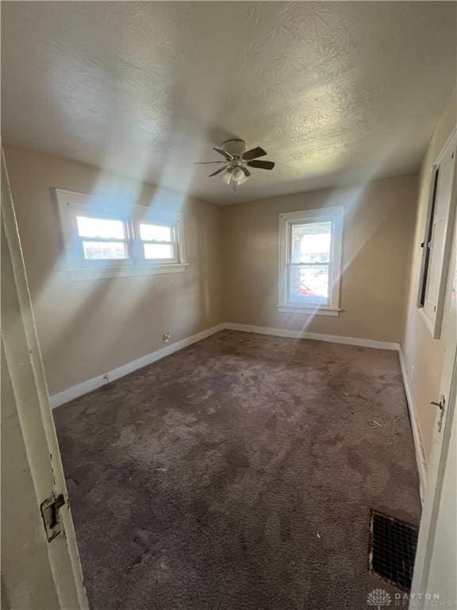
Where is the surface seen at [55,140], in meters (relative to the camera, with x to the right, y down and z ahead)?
(-1.50, -1.42, 2.23)

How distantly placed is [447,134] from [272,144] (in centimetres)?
133

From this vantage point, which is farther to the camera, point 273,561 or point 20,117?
point 20,117

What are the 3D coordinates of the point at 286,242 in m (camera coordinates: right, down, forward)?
(1.02, -1.08, 4.48)

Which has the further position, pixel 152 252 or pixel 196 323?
pixel 196 323

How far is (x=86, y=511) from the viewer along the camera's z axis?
1.52m

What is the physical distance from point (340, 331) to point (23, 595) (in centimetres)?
438

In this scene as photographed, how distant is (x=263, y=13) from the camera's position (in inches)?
46.1

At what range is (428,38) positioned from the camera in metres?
1.32

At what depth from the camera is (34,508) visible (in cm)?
45

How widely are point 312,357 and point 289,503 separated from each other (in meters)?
2.38

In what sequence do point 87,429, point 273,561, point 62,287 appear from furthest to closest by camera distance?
point 62,287 > point 87,429 > point 273,561

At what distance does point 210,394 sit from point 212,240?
2.99m

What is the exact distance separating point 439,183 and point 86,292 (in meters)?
3.40

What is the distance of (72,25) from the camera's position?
119 centimetres

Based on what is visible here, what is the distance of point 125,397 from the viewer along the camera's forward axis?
2.77 m

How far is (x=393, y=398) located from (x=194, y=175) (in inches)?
132

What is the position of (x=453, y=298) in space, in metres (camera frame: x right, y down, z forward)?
(0.73, -0.02, 0.84)

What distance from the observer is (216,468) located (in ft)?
5.90

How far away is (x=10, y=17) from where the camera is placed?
1.13m

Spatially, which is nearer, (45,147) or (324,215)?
(45,147)

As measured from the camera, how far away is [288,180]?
140 inches

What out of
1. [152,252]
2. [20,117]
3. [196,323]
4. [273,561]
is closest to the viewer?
[273,561]
